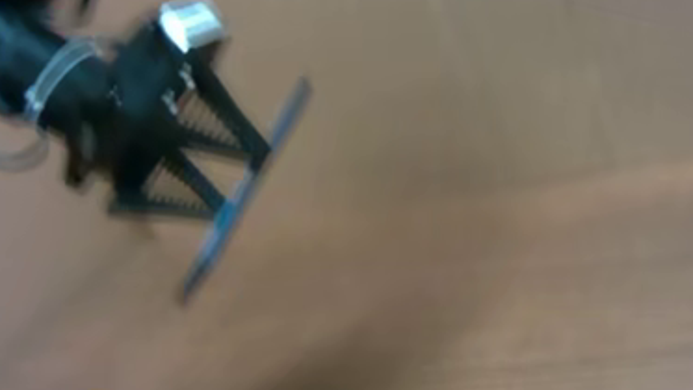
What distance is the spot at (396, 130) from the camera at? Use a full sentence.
From the lens, the spot at (396, 130) is about 75.8 centimetres away.
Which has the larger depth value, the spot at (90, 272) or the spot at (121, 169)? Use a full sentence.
Comparing the spot at (121, 169) and the spot at (90, 272), the more distant object is the spot at (90, 272).
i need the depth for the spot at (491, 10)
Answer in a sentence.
The distance between the camera and the spot at (491, 10) comes out to 61.6 centimetres.
